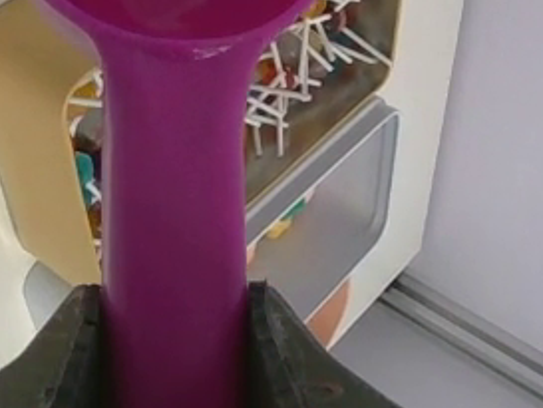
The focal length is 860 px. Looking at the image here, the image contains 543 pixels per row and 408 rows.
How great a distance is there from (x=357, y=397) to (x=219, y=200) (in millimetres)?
45

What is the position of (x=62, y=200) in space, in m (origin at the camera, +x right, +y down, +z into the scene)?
(-0.070, -0.001, 0.282)

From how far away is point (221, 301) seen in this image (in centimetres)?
12.8

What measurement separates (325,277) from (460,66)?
240 mm

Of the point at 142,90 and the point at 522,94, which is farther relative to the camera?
the point at 522,94

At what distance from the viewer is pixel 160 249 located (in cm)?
12.7

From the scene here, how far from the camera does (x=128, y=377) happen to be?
4.86 inches

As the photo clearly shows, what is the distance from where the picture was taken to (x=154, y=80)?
0.427ft

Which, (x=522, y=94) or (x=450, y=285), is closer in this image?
(x=522, y=94)

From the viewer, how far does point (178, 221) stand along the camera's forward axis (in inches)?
5.02

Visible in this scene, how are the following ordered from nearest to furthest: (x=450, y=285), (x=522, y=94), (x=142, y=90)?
1. (x=142, y=90)
2. (x=522, y=94)
3. (x=450, y=285)

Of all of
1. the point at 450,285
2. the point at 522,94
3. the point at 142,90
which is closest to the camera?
the point at 142,90

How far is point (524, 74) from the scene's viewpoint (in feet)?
1.98

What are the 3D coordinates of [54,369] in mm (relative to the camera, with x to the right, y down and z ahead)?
(-26, 19, 99)

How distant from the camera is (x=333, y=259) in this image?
0.47 meters

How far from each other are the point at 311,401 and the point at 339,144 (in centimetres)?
30.8

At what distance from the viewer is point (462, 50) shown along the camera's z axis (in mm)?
622

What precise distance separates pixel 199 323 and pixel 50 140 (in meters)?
0.15

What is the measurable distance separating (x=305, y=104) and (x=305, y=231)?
0.10 m

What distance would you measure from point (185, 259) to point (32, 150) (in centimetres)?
16.4

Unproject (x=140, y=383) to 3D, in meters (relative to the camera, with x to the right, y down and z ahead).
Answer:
(-0.019, 0.026, 0.123)

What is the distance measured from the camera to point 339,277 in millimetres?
466
